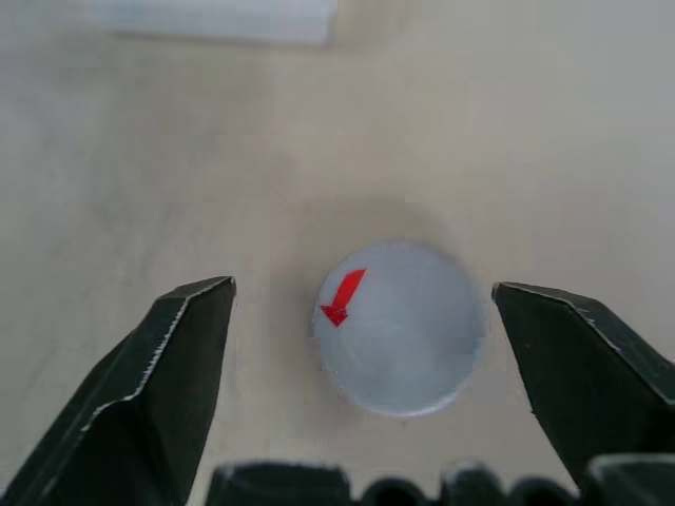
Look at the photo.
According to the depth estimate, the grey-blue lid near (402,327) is 11.6 centimeters from the camera.
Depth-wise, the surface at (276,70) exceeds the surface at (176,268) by 2.4 centimeters.
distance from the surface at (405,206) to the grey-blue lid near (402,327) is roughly 4.8 centimeters
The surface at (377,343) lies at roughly 11.5 centimeters from the camera.
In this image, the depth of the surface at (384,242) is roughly 13.0 centimeters.
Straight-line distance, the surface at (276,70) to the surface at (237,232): 7.1 centimeters.
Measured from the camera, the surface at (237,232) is 14.6 centimeters away.
